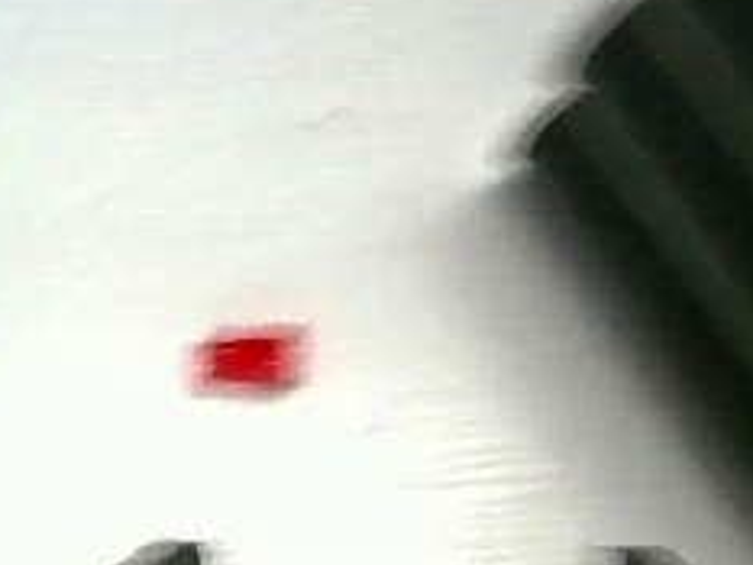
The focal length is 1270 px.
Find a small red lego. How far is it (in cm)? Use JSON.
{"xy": [256, 359], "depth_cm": 42.9}
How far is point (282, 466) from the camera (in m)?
0.43
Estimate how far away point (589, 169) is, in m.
0.41
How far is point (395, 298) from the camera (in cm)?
45.2
